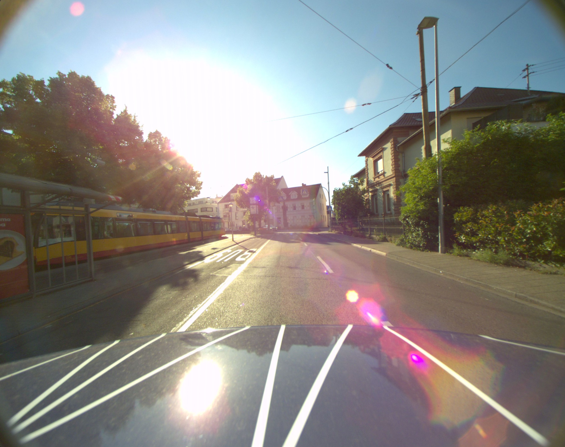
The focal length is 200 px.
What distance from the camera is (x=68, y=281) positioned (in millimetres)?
7102

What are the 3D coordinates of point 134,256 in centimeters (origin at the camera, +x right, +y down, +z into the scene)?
(-961, 196, 1280)

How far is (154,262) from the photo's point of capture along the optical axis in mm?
10491

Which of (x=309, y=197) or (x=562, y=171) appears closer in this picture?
(x=562, y=171)

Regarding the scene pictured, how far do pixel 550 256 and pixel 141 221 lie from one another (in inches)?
888

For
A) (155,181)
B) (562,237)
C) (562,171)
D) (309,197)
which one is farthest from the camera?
(309,197)

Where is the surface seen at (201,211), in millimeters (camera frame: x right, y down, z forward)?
(-30786, -5192, 74452)

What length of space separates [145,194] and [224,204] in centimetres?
4588

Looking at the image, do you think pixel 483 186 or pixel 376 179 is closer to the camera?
pixel 483 186

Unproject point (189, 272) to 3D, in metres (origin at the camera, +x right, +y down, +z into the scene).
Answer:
(-3.59, 1.79, 7.58)

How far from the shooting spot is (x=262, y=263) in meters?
8.40

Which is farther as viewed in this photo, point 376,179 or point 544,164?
point 376,179

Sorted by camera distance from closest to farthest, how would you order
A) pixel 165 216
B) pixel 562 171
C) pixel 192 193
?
pixel 562 171 < pixel 165 216 < pixel 192 193

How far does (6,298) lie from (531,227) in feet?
38.1

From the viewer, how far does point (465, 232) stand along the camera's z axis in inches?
252

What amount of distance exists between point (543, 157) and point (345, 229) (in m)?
14.2

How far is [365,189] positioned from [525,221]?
17852mm

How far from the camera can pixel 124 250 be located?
12.6 m

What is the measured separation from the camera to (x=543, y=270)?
471 cm

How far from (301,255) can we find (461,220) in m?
6.38

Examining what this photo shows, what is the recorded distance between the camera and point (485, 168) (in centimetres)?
751

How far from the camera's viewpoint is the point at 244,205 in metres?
41.9

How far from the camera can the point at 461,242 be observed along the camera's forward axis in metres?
6.70
